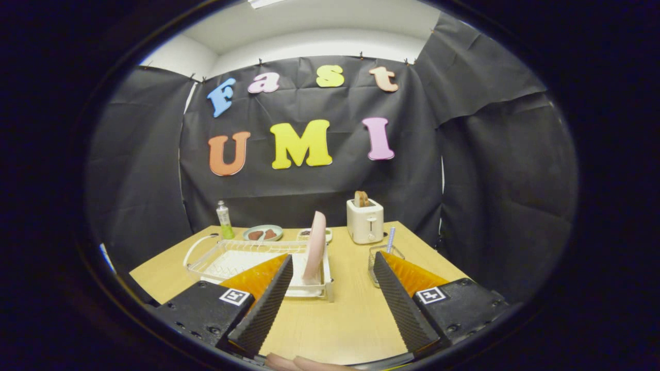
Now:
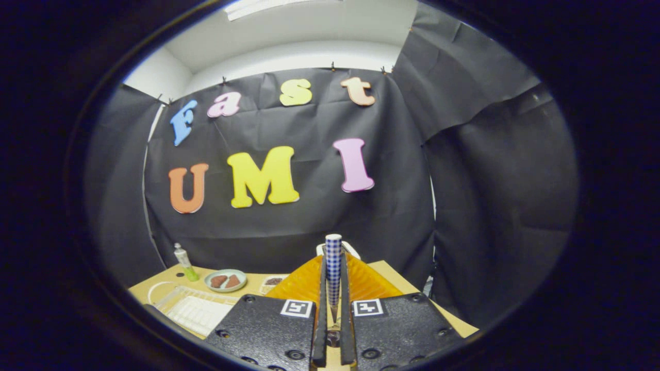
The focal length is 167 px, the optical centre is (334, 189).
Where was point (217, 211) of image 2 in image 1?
[258, 172]
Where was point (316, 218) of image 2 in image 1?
[345, 179]
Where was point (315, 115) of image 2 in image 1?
[347, 96]
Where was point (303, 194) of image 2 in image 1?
[336, 158]
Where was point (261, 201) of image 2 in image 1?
[299, 163]
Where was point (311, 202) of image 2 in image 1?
[341, 166]
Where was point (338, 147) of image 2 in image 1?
[366, 123]
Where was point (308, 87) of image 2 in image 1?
[341, 73]
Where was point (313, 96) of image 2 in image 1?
[345, 80]
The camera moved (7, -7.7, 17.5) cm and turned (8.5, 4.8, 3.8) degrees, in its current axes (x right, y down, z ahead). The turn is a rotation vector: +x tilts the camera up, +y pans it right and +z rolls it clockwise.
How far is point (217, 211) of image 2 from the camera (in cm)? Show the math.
In image 1: (258, 172)
Lens distortion: too large to triangulate
Estimated depth ≈ 68.0 cm
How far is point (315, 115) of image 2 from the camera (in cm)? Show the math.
In image 1: (347, 96)
Lens distortion: too large to triangulate
Estimated depth ≈ 84.2 cm
